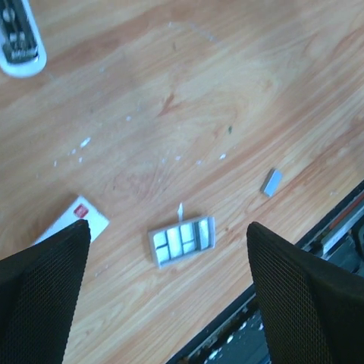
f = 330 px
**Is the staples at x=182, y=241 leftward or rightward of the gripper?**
Right

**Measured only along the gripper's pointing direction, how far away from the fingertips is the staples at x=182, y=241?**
Approx. 6.5 cm

